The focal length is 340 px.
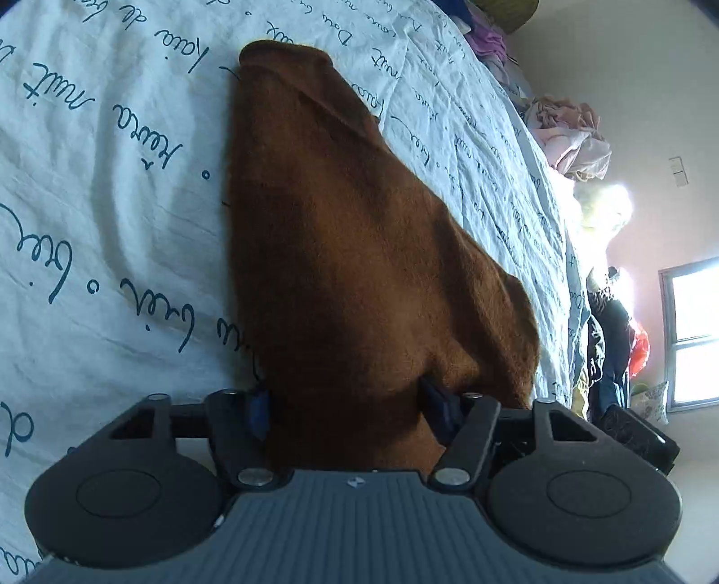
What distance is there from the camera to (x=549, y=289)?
0.425 metres

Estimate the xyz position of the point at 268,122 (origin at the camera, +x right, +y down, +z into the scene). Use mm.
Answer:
(-41, -87, 143)

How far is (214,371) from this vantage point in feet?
0.416

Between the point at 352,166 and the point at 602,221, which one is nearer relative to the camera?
the point at 352,166

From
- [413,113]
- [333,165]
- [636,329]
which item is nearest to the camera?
[333,165]

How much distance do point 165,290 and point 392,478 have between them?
0.353 ft

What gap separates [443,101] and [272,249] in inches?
12.20

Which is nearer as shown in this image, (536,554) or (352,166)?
(536,554)

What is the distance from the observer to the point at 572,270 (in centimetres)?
52.3

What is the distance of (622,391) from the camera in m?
0.851

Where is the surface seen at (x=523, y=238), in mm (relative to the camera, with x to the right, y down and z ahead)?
(228, -85, 408)

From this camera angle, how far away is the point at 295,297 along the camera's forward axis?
0.133 metres

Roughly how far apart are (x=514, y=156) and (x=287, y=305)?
1.563 ft

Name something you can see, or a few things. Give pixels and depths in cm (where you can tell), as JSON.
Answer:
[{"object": "brown fuzzy garment", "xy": [359, 251]}, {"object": "bright window", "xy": [692, 332]}, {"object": "white bedspread", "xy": [112, 179], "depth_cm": 10.4}]

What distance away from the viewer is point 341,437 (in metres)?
0.128

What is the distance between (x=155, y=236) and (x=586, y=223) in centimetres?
89.0

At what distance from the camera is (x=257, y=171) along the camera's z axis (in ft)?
0.452

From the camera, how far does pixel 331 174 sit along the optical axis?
0.157 metres
